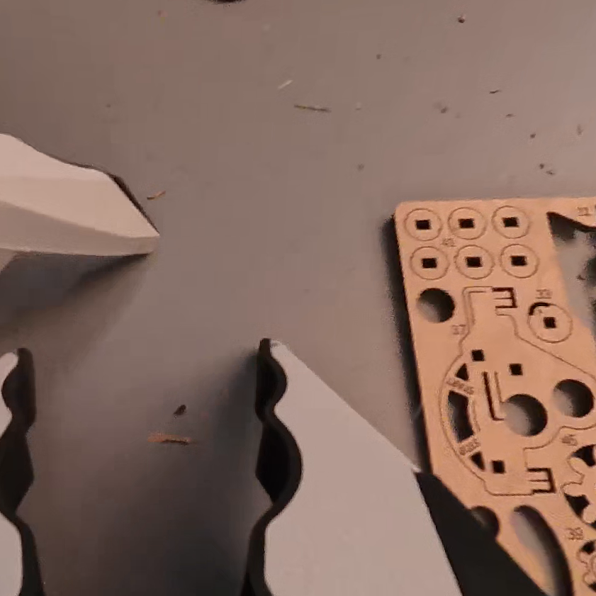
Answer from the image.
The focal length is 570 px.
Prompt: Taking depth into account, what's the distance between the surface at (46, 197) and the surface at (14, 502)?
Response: They're about 6.6 centimetres apart.

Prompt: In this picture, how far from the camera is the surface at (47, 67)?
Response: Maybe 18.7 centimetres.

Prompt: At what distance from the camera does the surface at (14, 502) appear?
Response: 9.2 centimetres from the camera.

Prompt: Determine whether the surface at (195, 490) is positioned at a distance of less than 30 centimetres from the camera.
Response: yep

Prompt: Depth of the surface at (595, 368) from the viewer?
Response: It's roughly 17.0 centimetres from the lens.

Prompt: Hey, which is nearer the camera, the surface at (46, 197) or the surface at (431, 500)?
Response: The surface at (431, 500), I think.

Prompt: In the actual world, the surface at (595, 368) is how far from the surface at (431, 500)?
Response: 9.6 centimetres or so.

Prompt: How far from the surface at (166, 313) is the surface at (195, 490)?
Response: They're about 5.0 centimetres apart.

